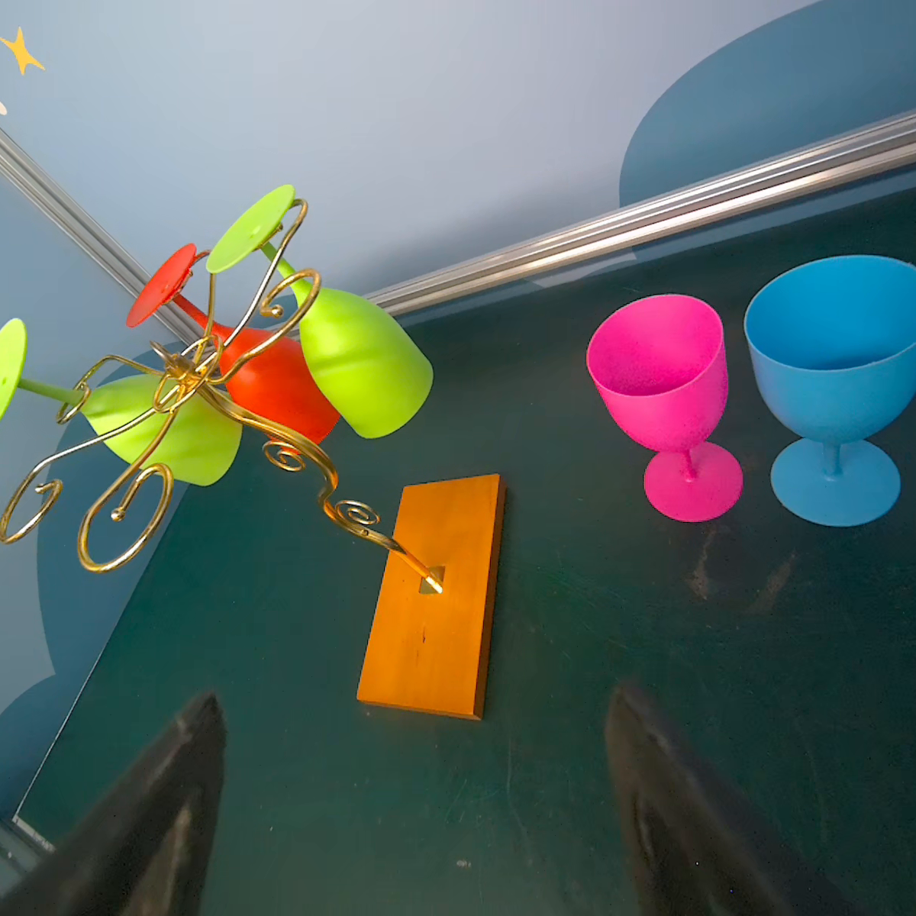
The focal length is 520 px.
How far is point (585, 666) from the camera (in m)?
0.403
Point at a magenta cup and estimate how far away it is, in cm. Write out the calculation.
Location: (656, 351)
Endpoints: (648, 297), (677, 519)
Apparent size = √((677 - 648)² + (519 - 297)²) = 224 px
Real size ≈ 18.1 cm
Distance from the camera = focal length × real size / apparent size = 520 × 18.1 / 224 = 42.0 cm
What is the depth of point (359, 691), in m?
0.474
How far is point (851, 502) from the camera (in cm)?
36.9
